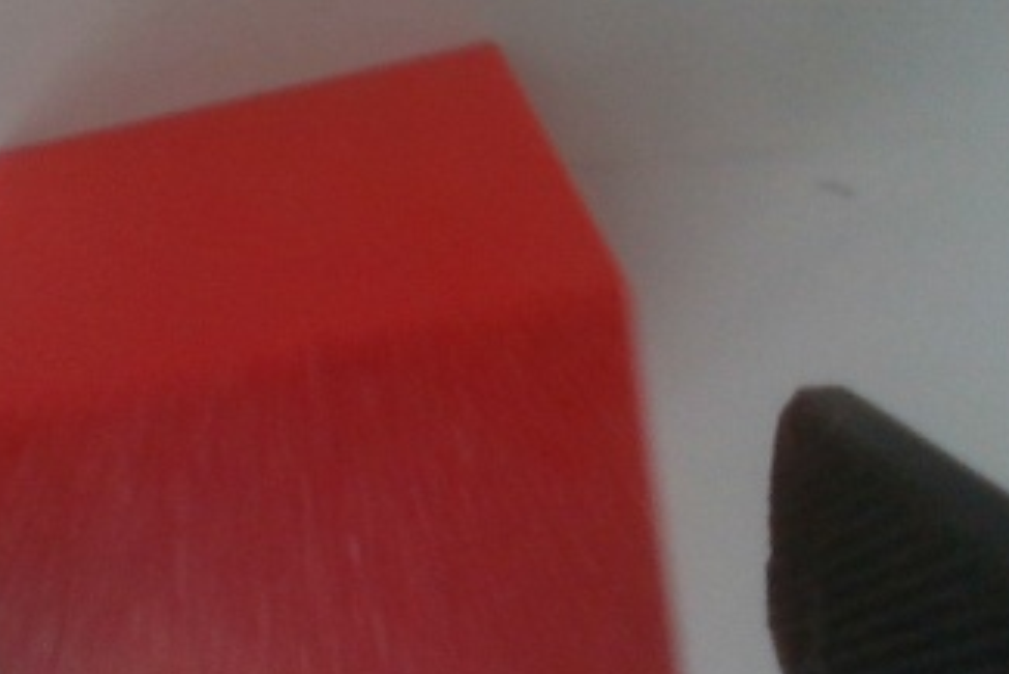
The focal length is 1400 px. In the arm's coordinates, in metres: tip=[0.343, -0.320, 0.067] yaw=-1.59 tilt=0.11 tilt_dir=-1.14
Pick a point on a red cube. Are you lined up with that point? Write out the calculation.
Red cube: at (312, 380)
Spot straight below the gripper: (370, 502)
Offset right in the image ≈ -0.006 m
Offset up in the image ≈ 0.021 m
Image right, in the arm's axes = (cos(yaw), sin(yaw)) = (cos(-1.59), sin(-1.59)) = (-0.019, -1.000)
Image up, in the arm's axes = (-sin(yaw), cos(yaw)) = (1.000, -0.019)
Move = offset right × image right + offset up × image up = -0.006 × (-0.019, -1.000) + 0.021 × (1.000, -0.019) = (0.021, 0.006) m
Target = tip + move = (0.343, -0.320) + (0.021, 0.006) = (0.364, -0.314) m
Distance to move = √(0.021² + 0.006²) = 0.022 m
Lined up (within 0.02 m)? 0.022 ≥ 0.02, so no
